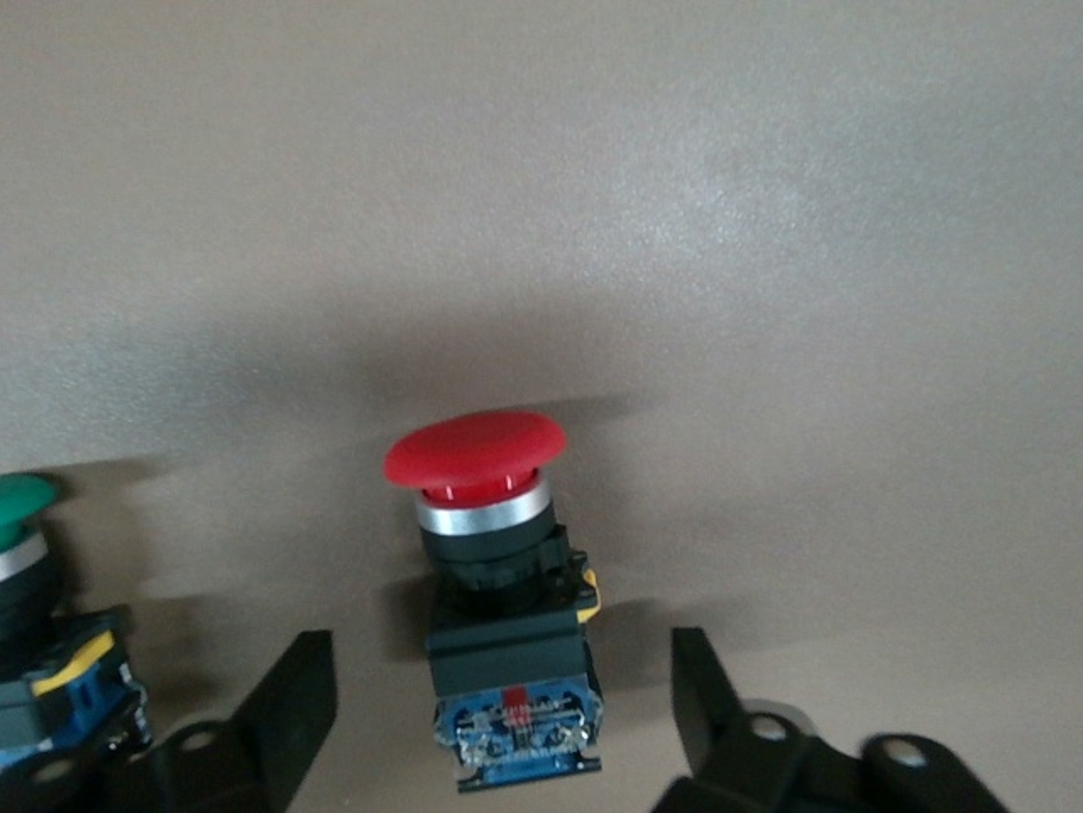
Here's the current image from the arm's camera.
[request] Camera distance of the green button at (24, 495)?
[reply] About 0.152 m.
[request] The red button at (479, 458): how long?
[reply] About 0.039 m.
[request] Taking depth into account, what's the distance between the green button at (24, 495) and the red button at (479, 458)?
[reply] About 0.110 m.
